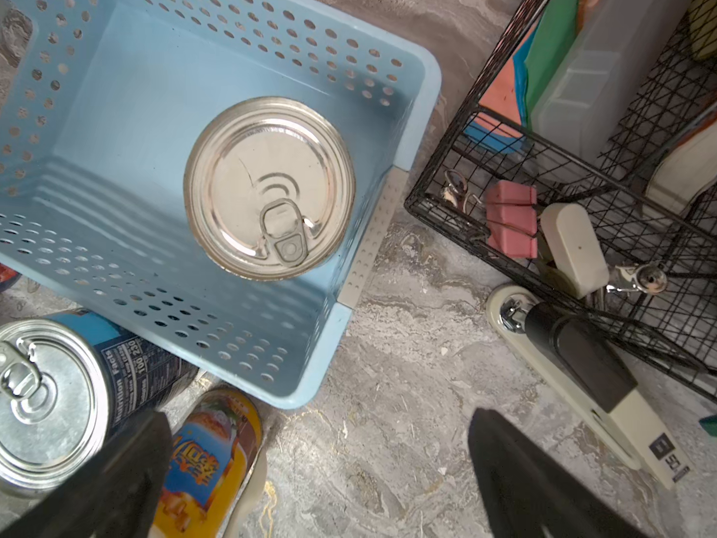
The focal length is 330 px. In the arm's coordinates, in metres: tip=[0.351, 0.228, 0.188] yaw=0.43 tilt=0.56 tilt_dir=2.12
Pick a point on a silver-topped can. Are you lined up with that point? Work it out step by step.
Silver-topped can: pixel (268, 173)
Spot straight below the gripper: (338, 351)
Error right in the image: about -0.035 m
Error up in the image: about 0.089 m
Image right, in the arm's axes = (cos(yaw), sin(yaw)) = (cos(0.43), sin(0.43)) = (0.909, 0.417)
Image up, in the arm's axes = (-sin(yaw), cos(yaw)) = (-0.417, 0.909)
Move = error right * image right + error up * image up = -0.035 * (0.909, 0.417) + 0.089 * (-0.417, 0.909) = (-0.069, 0.066) m
New position = tip + move = (0.351, 0.228) + (-0.069, 0.066) = (0.282, 0.294) m
Length of the move = sqrt((-0.069)^2 + 0.066^2) = 0.095 m
Lined up (within 0.02 m)? 0.095 >= 0.02, so no
